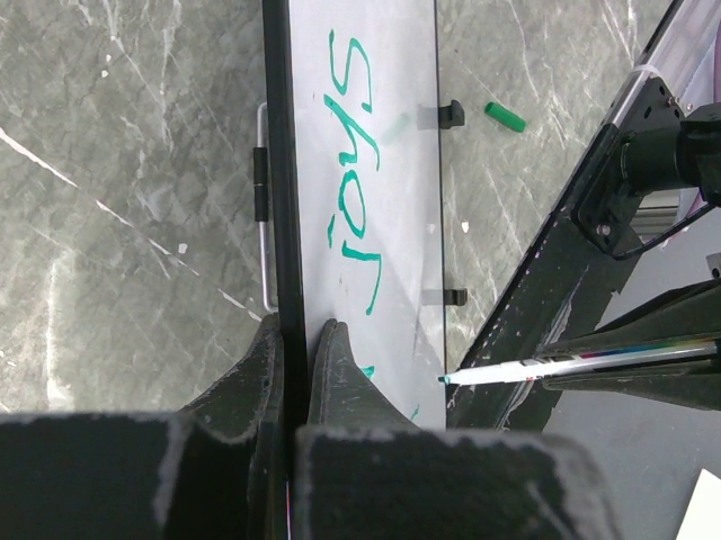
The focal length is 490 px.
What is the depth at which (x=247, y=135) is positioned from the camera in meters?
0.345

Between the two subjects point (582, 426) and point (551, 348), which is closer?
point (551, 348)

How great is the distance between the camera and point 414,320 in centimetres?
27.4

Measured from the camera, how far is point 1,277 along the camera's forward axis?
10.96 inches

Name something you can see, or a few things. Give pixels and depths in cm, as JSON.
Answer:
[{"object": "marker", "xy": [553, 363], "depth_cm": 24.1}, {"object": "green cap", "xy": [505, 116], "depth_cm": 45.0}]

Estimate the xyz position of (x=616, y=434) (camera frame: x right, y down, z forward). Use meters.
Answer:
(0.283, 0.183, 0.551)

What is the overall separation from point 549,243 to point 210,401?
459mm

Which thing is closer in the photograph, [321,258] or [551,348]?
[321,258]

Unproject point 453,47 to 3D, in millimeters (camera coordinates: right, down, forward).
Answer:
(80, -193, 428)

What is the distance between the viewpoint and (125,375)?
313mm

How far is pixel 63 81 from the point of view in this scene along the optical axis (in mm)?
289

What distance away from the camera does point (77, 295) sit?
0.977 ft

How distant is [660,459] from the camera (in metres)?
0.592

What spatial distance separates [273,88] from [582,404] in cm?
51.1

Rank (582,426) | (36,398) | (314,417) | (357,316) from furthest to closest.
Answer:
(582,426) → (36,398) → (357,316) → (314,417)

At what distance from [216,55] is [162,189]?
0.101 meters

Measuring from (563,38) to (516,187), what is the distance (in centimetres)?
16.1

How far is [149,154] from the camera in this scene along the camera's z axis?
0.314 metres
